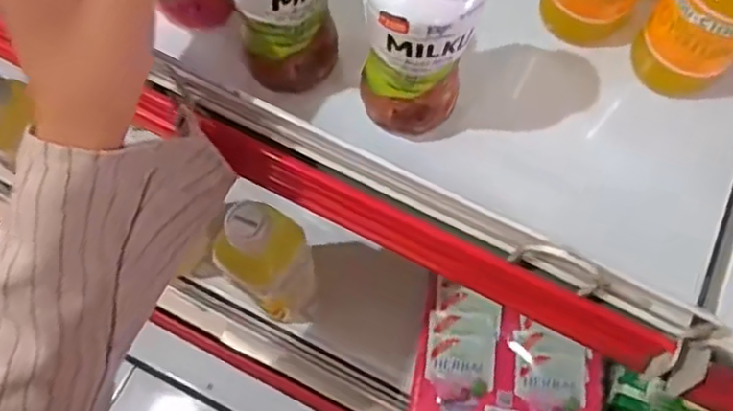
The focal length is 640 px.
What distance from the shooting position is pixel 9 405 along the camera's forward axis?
0.303 m

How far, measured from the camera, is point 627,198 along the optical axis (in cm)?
35.1

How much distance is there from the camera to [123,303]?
0.335 m

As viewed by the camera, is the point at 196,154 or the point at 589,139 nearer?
the point at 196,154

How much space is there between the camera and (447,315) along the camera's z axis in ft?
1.937

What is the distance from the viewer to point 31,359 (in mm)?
296

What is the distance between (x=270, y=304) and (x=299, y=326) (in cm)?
5.5

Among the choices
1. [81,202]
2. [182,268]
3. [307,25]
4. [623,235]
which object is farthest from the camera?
[182,268]

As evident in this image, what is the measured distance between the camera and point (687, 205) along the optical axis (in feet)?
1.141

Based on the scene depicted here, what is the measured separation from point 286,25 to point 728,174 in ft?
0.838

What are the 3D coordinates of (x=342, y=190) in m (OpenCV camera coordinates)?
(-0.013, -0.010, 0.377)

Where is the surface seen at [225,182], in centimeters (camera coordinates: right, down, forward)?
(-7.6, -1.3, 35.5)

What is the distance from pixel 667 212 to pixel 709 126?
6.0 cm

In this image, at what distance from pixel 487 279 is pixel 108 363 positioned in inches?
8.19

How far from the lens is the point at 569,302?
358mm

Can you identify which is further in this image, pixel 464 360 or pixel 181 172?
pixel 464 360

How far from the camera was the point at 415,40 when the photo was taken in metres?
0.261

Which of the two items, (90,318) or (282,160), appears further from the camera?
(282,160)

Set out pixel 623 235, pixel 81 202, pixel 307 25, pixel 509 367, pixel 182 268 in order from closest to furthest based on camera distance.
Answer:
pixel 81 202 < pixel 307 25 < pixel 623 235 < pixel 509 367 < pixel 182 268

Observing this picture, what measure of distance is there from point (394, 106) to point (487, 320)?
31.9 centimetres

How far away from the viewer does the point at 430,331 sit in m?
0.583

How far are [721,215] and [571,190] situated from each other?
0.265 ft

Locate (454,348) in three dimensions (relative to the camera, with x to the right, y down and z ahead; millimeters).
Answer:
(79, 126, 577)
